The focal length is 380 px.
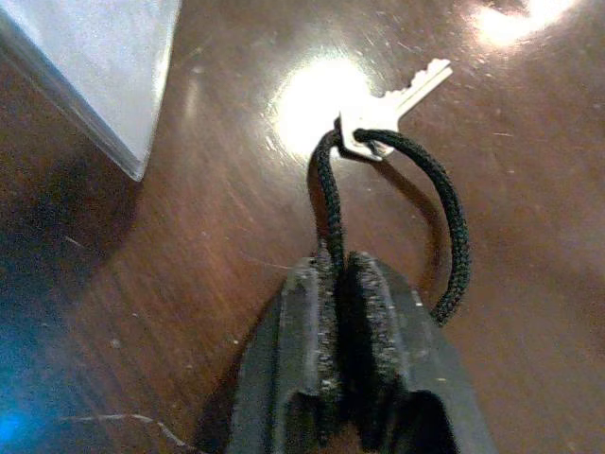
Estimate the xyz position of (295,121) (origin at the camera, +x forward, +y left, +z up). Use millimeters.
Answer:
(121, 2, 32)

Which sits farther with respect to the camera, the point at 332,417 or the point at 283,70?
the point at 283,70

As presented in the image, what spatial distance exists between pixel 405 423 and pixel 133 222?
81 millimetres

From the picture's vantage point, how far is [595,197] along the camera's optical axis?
138 millimetres

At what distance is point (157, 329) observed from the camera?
0.095 m

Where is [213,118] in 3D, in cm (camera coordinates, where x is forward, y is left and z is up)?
(11.8, 2.8, 3.2)

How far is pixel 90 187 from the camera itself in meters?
0.102

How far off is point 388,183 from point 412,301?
0.053 meters

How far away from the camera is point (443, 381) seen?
0.215 feet

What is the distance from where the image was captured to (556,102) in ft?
0.491

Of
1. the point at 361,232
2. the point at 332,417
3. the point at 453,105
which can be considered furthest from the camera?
the point at 453,105

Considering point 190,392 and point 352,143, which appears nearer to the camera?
point 190,392

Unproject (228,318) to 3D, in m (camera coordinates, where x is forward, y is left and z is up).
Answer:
(0.099, 0.019, -0.025)

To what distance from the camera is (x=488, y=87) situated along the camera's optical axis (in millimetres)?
146

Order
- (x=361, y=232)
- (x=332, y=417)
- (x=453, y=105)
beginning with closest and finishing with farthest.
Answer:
(x=332, y=417) < (x=361, y=232) < (x=453, y=105)

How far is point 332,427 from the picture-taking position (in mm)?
68

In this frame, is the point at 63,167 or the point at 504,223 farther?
the point at 504,223

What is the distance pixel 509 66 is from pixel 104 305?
0.544ft

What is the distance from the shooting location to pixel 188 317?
98 millimetres

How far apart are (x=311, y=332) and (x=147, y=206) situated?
61 mm

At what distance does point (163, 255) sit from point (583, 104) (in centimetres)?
16.7

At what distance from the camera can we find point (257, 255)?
0.348 ft

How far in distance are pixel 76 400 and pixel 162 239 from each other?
4.2cm
